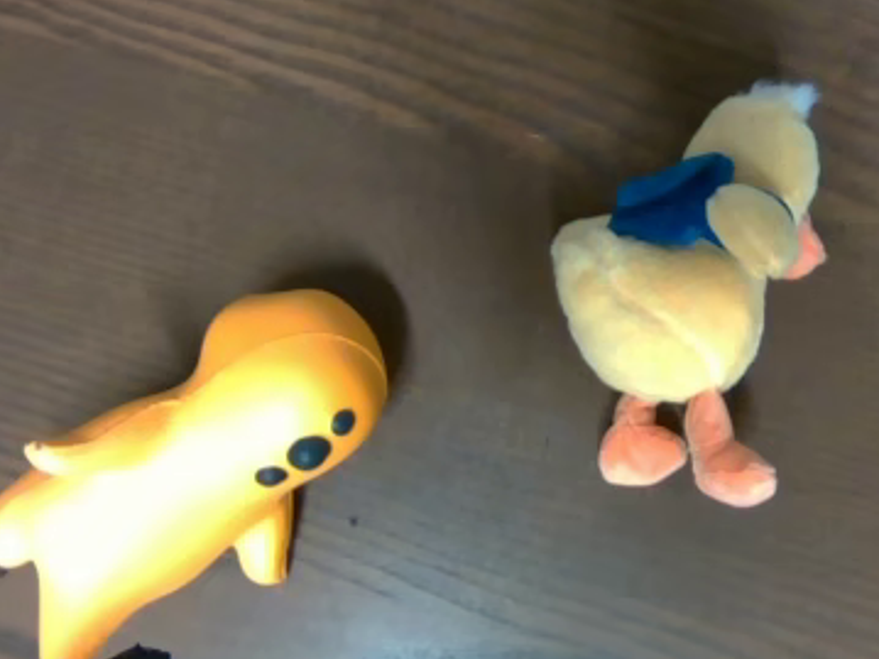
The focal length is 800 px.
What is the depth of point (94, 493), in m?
0.24
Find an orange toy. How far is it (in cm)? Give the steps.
Location: (160, 488)
Edges: (39, 592), (380, 357)
Span in pixels = √((380 − 39)² + (592 − 357)²) = 414 px
Actual span ≈ 12.9 cm
Depth = focal length × actual span / span in pixels = 800 × 12.9 / 414 = 24.9 cm
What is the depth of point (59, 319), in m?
0.31
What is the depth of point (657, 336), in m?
0.25
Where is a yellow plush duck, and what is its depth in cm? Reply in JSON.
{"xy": [667, 265], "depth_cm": 25.3}
